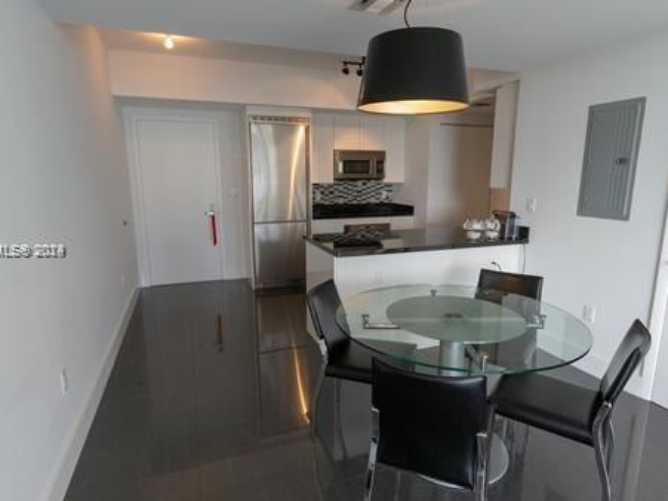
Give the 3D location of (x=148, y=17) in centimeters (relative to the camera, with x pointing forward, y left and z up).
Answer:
(219, 101, 127)

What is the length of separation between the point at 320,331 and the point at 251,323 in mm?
1892

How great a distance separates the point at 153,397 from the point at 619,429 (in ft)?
9.35

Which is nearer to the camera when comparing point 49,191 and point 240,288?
point 49,191

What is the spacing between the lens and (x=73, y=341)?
2211 mm

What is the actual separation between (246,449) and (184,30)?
2.42m

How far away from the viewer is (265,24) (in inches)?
90.8

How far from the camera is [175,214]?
5122 millimetres

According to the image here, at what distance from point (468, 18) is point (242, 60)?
2.85 m

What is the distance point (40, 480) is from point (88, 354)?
0.93 metres

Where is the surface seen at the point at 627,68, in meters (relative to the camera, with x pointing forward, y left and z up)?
(2.61, -1.89, 1.17)

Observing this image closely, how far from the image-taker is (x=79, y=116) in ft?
8.82

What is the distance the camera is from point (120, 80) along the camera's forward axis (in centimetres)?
402

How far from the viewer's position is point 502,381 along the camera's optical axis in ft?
6.48

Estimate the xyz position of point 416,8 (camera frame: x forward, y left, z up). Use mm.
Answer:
(2119, -436, 1271)

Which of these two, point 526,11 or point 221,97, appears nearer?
point 526,11

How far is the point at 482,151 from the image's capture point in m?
5.17

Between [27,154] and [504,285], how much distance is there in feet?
9.13

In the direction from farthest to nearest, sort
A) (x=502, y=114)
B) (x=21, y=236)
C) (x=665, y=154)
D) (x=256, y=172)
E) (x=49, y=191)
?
(x=256, y=172)
(x=502, y=114)
(x=665, y=154)
(x=49, y=191)
(x=21, y=236)

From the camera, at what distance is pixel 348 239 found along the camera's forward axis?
3.33 meters

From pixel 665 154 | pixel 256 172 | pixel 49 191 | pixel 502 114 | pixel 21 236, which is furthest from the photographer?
pixel 256 172

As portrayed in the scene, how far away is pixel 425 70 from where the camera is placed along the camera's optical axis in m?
1.56

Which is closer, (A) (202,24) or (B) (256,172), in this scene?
(A) (202,24)
